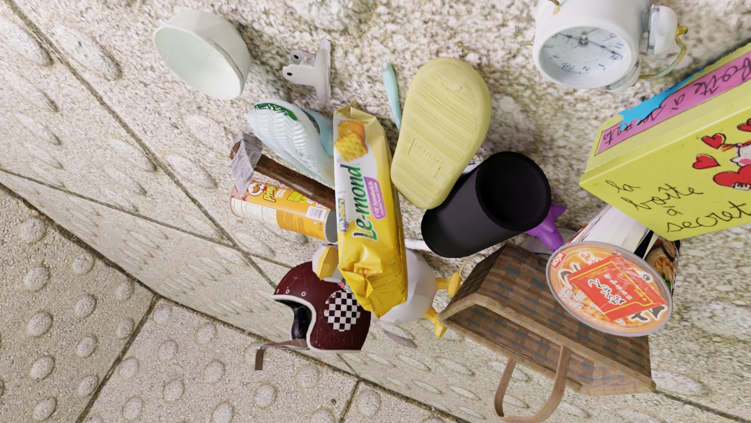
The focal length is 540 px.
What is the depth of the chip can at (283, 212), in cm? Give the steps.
Opposite edges: (230, 193), (336, 223)
Physical size across the view ≈ 20.0 cm
Apparent size = √((336 - 230)² + (223 - 193)²) = 110 px
Depth = focal length × physical size / apparent size = 540 × 20.0 / 110 = 98.2 cm
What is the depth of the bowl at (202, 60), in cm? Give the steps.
Opposite edges: (168, 20), (241, 93)
Physical size across the view ≈ 12.5 cm
Apparent size = √((241 - 168)² + (93 - 20)²) = 103 px
Depth = focal length × physical size / apparent size = 540 × 12.5 / 103 = 65.5 cm
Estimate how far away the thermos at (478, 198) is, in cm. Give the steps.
Opposite edges: (421, 232), (546, 177)
Physical size across the view ≈ 16.3 cm
Apparent size = √((546 - 421)² + (232 - 177)²) = 137 px
Depth = focal length × physical size / apparent size = 540 × 16.3 / 137 = 64.2 cm
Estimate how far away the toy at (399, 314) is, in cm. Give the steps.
Opposite edges: (312, 255), (453, 296)
Physical size across the view ≈ 26.6 cm
Apparent size = √((453 - 312)² + (296 - 255)²) = 147 px
Depth = focal length × physical size / apparent size = 540 × 26.6 / 147 = 97.7 cm
